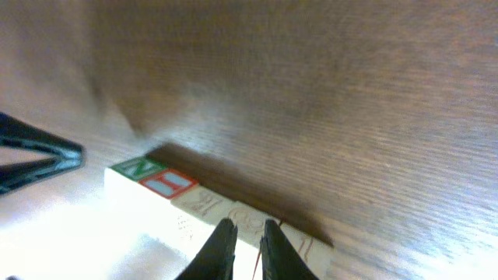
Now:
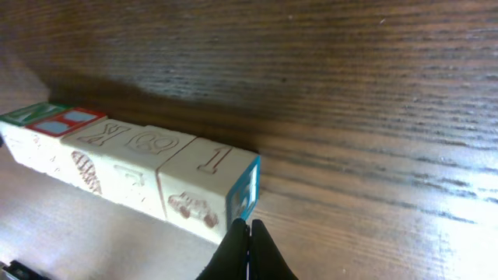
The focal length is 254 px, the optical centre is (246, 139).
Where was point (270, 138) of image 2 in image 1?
[347, 239]
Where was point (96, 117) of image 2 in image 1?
[191, 183]
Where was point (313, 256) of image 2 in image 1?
out of view
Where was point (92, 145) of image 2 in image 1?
[197, 212]
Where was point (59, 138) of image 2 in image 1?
[169, 200]
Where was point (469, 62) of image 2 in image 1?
out of view
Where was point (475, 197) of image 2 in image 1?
out of view
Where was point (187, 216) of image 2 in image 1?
out of view
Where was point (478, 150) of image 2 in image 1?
out of view
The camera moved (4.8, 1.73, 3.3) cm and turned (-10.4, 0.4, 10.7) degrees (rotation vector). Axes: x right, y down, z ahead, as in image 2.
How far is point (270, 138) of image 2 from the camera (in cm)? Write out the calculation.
In image 1: (347, 239)
Lens distortion: small
With the camera's turn undone = (347, 239) rotated by (10.4, -0.4, -10.7) degrees = (352, 170)
Parallax in x = 352 − 270 = 82 px
Pixels from centre = 352 − 246 = 106 px
Depth = (focal length × move right − pixels from centre × move ahead) ÷ parallax = (254 × 4.8 − 106 × 3.3) ÷ 82 = (1219.2 − 349.8) ÷ 82 = 869.4 ÷ 82 = 10.6 cm
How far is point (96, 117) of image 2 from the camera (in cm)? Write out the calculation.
In image 1: (191, 183)
Lens distortion: small
With the camera's turn undone = (191, 183) rotated by (10.4, -0.4, -10.7) degrees = (195, 146)
Parallax in x = 195 − 96 = 99 px
Pixels from centre = 195 − 246 = -51 px
Depth = (focal length × move right − pixels from centre × move ahead) ÷ parallax = (254 × 4.8 − (-51) × 3.3) ÷ 99 = (1219.2 − (-168.3)) ÷ 99 = 1387.5 ÷ 99 = 14.0 cm
